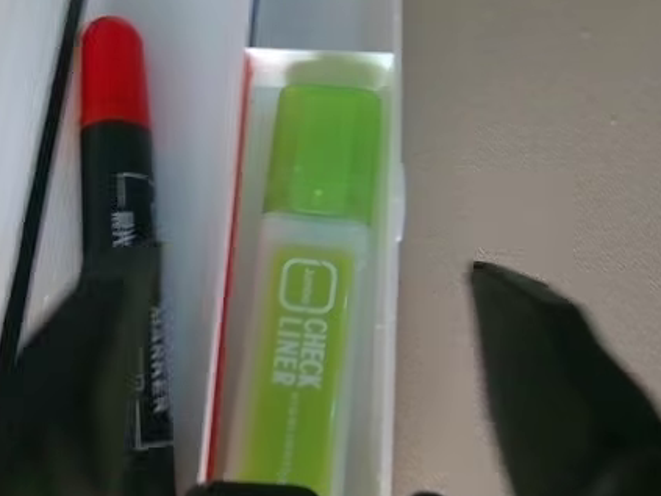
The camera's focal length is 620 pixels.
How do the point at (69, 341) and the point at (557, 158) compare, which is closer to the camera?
The point at (69, 341).

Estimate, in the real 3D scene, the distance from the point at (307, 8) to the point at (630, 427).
4.9 inches.

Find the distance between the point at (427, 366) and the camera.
5.6 inches.

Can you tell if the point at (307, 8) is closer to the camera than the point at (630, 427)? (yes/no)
No.

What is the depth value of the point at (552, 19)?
6.7 inches.

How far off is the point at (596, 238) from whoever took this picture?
6.0 inches.

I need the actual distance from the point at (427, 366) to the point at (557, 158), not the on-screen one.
2.4 inches.

